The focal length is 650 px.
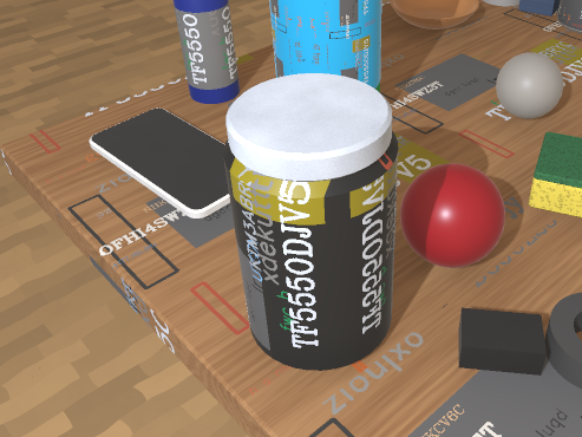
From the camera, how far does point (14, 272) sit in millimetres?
1390

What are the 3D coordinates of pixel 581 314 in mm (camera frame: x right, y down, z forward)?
(166, 55, 361)

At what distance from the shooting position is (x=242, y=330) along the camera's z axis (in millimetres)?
395

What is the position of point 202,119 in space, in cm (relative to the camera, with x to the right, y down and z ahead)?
(-7.8, -8.8, 58.7)

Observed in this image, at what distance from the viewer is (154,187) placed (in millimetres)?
501

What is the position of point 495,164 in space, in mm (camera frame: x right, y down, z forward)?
(162, -43, 506)

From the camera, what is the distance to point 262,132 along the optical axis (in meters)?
0.29

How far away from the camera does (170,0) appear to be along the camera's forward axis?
8.273 ft

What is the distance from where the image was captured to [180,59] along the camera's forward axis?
2116mm

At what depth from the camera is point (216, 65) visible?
58.5 cm

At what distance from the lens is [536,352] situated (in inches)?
13.43

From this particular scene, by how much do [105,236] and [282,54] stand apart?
19.0 centimetres

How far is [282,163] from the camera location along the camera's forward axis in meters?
0.28
